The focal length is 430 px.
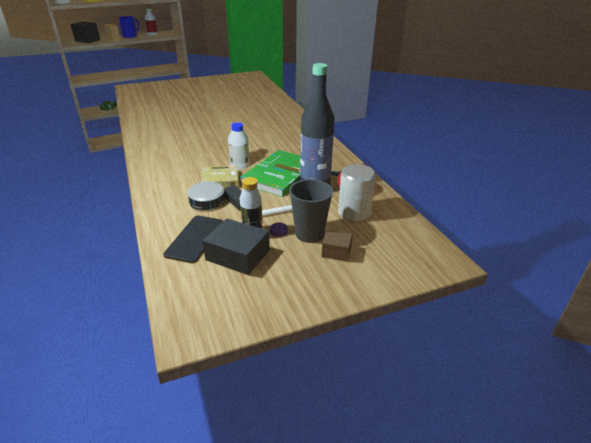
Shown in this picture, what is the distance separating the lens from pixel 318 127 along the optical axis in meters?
0.949

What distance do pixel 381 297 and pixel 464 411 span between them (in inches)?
28.78

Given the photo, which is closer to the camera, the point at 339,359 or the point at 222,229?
the point at 222,229

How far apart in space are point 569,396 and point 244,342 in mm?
1153

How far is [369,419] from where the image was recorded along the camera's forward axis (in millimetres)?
1239

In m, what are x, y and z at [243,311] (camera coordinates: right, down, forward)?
(-0.090, 0.154, 0.739)

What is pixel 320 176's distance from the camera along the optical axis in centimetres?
102.1

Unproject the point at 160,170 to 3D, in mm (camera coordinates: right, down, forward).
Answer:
(-361, -137, 1151)

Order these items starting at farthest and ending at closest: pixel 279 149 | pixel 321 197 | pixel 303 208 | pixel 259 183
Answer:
1. pixel 279 149
2. pixel 259 183
3. pixel 321 197
4. pixel 303 208

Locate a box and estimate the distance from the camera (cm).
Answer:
(221, 175), 107.9 cm

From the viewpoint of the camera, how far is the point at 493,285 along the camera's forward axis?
66.92 inches

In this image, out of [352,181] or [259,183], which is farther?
[259,183]

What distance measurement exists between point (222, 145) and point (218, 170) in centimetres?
20.5

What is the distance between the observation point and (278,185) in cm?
104.9

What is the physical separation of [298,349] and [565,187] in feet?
5.954

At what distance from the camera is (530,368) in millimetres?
1383

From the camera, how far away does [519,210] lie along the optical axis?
7.044ft

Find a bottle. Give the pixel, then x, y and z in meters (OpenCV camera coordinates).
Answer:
[251,203], at (-0.087, -0.036, 0.853)

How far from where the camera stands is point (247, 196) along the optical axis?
84.9 centimetres
